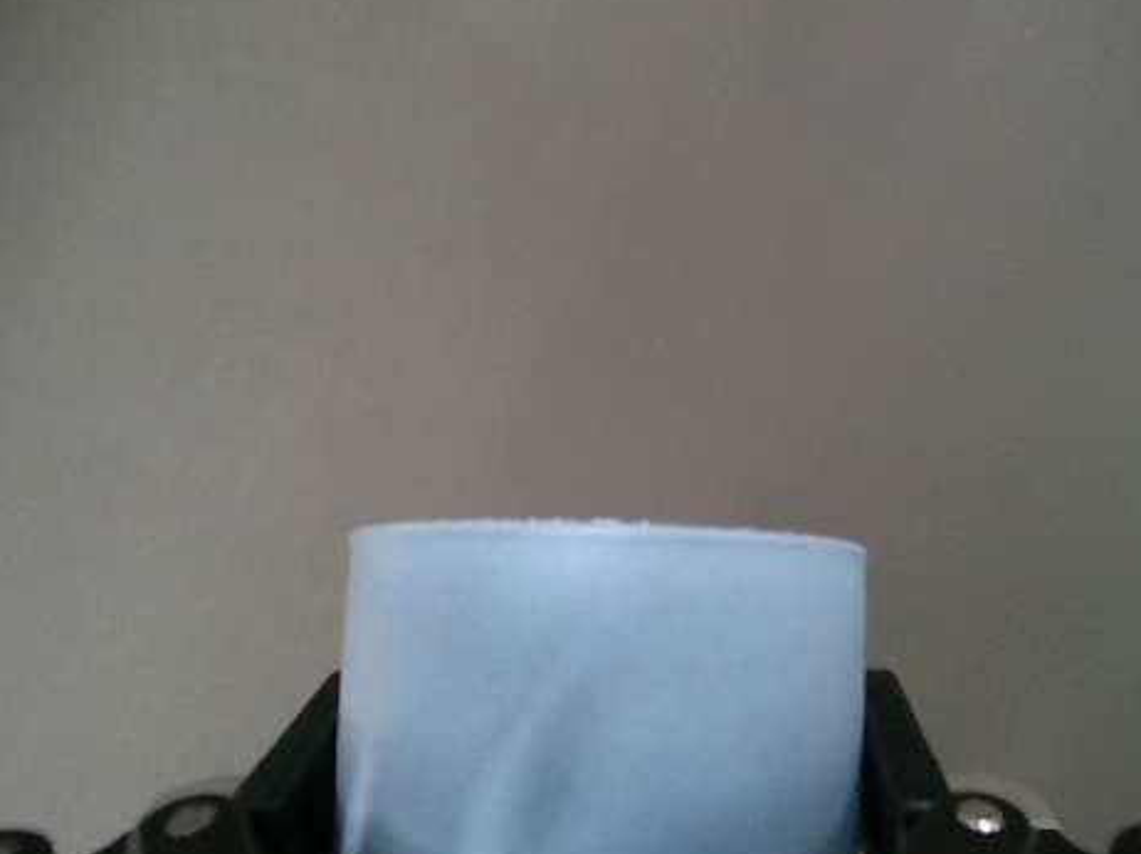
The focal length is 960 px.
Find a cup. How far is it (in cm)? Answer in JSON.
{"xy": [603, 729], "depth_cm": 10.0}
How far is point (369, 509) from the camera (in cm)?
56.0
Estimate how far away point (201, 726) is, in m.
0.60
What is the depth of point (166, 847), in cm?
10.5
